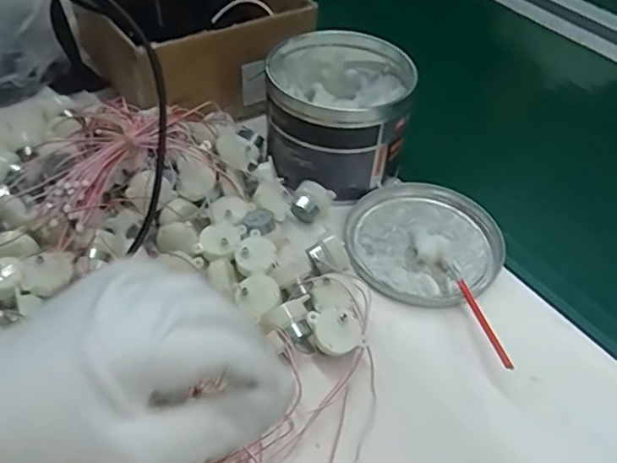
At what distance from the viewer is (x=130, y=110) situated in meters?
0.48

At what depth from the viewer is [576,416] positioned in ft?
1.22

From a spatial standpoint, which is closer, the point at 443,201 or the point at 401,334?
the point at 401,334

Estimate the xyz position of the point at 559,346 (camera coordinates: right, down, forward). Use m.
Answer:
(0.184, 0.085, 0.409)

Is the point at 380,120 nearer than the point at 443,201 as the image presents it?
Yes

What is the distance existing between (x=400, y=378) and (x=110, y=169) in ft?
0.86

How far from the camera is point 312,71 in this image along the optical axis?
541 millimetres

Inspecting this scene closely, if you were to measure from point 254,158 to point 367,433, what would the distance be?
259 mm

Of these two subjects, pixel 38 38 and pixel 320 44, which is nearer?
pixel 320 44

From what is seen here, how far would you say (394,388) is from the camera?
381 mm

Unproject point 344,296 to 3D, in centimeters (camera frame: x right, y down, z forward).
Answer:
(2.6, 4.7, 40.4)

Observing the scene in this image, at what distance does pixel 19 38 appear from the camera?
21.38 inches

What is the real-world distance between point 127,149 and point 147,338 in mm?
249

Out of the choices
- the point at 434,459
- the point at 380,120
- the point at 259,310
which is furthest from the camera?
the point at 380,120

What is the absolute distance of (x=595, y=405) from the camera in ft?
1.24

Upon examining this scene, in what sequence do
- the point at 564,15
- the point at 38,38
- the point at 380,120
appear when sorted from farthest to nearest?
the point at 564,15 > the point at 38,38 > the point at 380,120

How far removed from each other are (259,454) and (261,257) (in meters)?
0.14

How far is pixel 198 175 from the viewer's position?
0.46 metres

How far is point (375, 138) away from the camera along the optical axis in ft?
1.50

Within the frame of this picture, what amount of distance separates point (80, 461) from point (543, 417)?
0.29 metres

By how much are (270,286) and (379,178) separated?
0.16 metres

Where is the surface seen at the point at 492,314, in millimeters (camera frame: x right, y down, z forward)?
(139, 63, 420)

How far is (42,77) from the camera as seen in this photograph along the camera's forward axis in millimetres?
589
